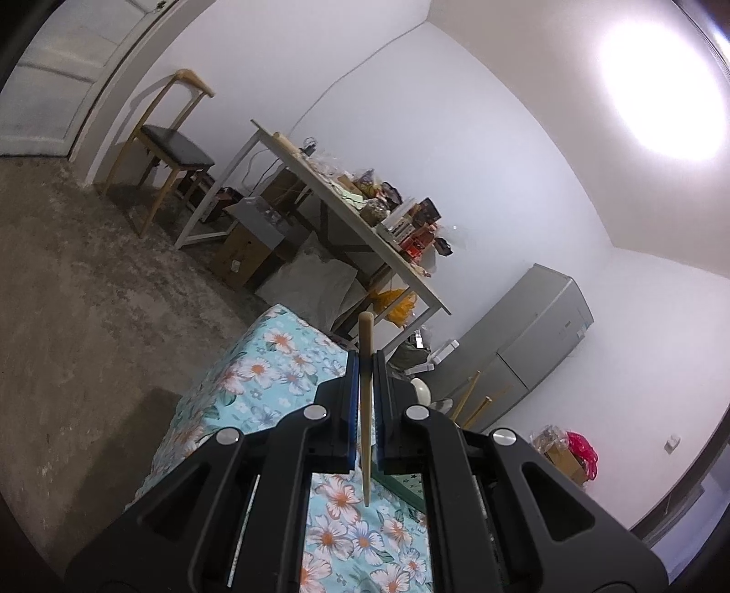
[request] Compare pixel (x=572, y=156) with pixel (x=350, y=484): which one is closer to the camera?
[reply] pixel (x=350, y=484)
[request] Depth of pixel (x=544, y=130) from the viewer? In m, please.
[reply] 2.11 meters
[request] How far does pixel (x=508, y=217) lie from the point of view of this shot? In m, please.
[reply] 2.34 meters
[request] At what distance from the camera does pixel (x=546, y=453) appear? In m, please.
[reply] 1.31 meters
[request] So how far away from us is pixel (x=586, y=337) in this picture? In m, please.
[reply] 2.03 meters
